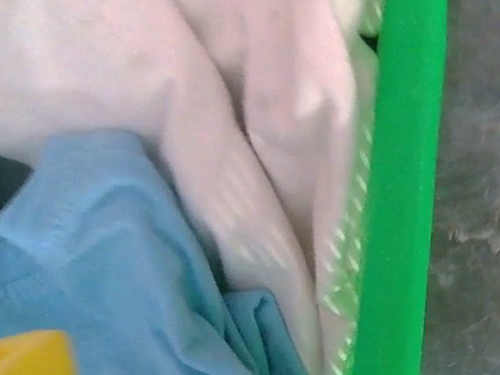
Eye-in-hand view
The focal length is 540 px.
Q: With a reach of 2.9 cm from the fingertips, would the gripper be unable to touch the green basket seen at 405,156 without moving the arm? (Y/N)
A: Y
Q: To avoid the crumpled off-white t-shirt seen at 154,22, does the gripper go right or left?
A: right
Q: To increase the distance from the crumpled off-white t-shirt seen at 154,22, which vertical direction in the image should the gripper take?
A: down
